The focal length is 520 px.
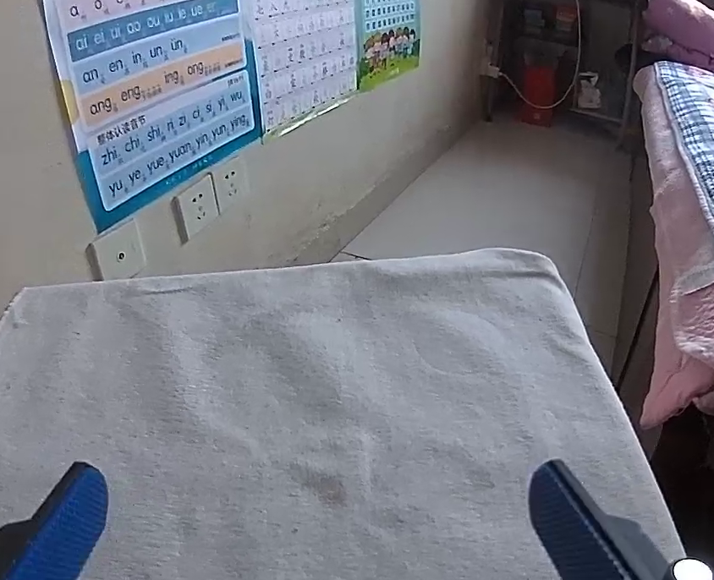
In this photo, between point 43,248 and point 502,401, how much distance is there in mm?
580

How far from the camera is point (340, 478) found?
1.003 ft

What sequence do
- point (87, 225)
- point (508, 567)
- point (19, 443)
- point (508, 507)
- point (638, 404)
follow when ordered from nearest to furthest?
point (508, 567)
point (508, 507)
point (19, 443)
point (638, 404)
point (87, 225)

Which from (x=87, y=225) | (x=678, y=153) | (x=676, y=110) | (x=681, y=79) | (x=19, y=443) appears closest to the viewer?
(x=19, y=443)

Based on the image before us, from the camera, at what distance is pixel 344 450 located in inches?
12.73

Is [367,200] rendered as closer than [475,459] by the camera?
No

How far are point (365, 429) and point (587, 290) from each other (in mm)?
1043

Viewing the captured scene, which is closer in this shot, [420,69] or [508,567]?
[508,567]

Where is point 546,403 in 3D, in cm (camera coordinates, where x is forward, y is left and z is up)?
(35.1, -13.7, -8.0)

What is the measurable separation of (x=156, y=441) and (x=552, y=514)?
0.296 metres

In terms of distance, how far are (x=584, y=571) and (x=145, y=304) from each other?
43.6 centimetres

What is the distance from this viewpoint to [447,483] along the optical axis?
0.302 m

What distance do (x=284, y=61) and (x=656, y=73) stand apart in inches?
47.62

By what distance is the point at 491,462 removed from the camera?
313 millimetres

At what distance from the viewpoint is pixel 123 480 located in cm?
29.8

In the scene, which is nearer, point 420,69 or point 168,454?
point 168,454

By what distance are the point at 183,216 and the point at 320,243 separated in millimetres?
470

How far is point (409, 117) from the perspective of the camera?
4.993 feet

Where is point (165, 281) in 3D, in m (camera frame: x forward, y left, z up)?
(0.471, 0.181, 0.009)

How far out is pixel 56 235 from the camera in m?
0.606

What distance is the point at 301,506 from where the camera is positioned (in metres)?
0.290

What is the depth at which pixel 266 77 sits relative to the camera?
2.950 feet

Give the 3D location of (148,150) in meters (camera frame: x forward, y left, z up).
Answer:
(0.711, 0.306, 0.211)
